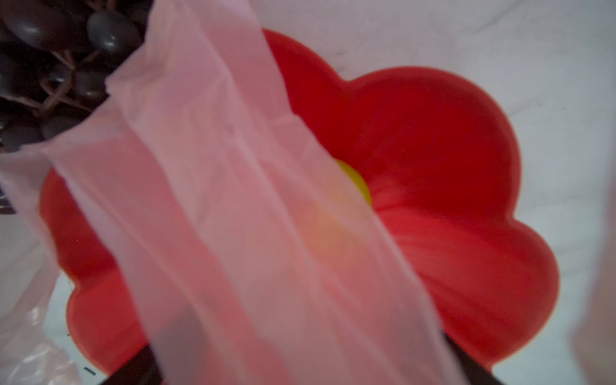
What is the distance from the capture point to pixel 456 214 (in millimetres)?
110

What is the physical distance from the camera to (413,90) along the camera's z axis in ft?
0.267

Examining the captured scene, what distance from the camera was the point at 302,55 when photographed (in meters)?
0.074

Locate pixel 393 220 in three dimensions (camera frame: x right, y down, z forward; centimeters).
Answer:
(5.9, 2.2, 13.6)

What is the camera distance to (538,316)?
0.344 ft

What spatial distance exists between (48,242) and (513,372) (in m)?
0.340

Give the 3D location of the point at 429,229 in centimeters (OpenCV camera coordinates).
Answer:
(7.5, 2.5, 12.5)

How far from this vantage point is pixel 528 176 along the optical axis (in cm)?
13.5

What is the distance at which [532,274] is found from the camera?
10.1 centimetres

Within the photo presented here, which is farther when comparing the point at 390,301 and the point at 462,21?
the point at 462,21

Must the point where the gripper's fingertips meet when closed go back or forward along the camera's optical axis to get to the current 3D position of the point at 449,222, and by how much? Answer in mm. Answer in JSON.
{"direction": "forward", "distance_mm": 21}

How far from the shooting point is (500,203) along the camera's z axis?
92 mm

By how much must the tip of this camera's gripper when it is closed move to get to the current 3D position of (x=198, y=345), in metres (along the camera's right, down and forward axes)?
(-0.029, -0.004, -0.029)

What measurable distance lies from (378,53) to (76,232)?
172 millimetres

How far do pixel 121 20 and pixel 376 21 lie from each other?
11.7cm

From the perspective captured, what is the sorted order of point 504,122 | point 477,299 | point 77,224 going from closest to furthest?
point 504,122
point 77,224
point 477,299

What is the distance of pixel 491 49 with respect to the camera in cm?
11.4

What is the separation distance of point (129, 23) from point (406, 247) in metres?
0.183

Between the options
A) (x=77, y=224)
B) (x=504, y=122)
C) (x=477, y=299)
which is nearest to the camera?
(x=504, y=122)

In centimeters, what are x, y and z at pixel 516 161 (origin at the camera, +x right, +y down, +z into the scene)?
(8.2, -0.7, 8.2)

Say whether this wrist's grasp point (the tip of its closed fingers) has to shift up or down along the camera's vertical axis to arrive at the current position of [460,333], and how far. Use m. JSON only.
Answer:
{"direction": "down", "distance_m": 0.035}

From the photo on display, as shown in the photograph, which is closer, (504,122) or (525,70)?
(504,122)

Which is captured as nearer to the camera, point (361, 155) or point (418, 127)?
point (418, 127)

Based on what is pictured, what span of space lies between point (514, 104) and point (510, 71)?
1.7 cm

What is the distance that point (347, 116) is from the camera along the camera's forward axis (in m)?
0.096

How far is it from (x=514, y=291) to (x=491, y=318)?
0.071 ft

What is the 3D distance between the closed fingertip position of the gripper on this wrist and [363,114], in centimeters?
8.4
